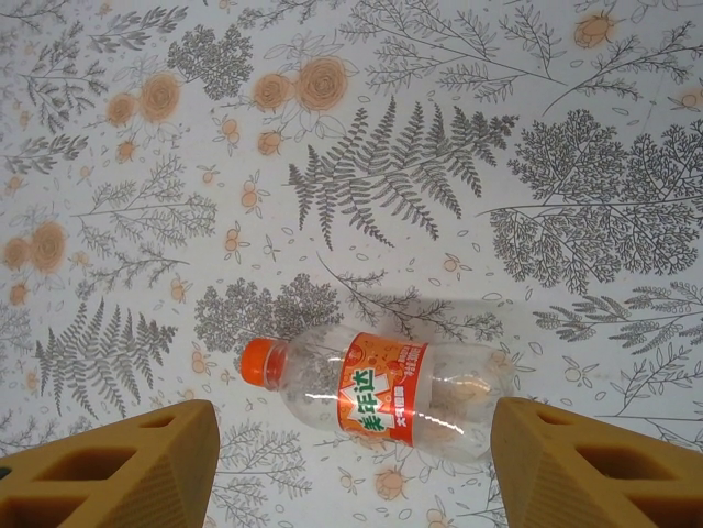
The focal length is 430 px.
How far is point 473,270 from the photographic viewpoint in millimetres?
269

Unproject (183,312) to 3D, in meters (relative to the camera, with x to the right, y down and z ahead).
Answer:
(-0.132, 0.039, 0.338)

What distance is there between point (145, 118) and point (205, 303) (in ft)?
0.550

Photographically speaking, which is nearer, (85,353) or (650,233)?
(650,233)

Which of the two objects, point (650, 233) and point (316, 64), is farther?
point (316, 64)

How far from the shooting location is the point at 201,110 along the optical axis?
0.344 metres

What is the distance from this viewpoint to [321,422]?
24.1 cm

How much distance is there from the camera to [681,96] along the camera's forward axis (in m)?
0.239

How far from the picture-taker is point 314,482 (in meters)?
0.295

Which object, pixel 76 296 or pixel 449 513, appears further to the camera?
pixel 76 296

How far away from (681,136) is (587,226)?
2.67 inches

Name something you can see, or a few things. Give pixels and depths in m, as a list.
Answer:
- tabletop [528,198]: 0.261 m
- orange-capped bottle [379,396]: 0.223 m

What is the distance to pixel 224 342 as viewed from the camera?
32.4 centimetres

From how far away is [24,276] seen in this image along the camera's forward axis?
398mm

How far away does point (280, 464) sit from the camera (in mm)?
303

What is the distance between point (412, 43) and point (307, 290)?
18.3 centimetres

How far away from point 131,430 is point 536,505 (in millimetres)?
72

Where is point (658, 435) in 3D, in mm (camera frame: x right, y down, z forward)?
(166, 93, 233)
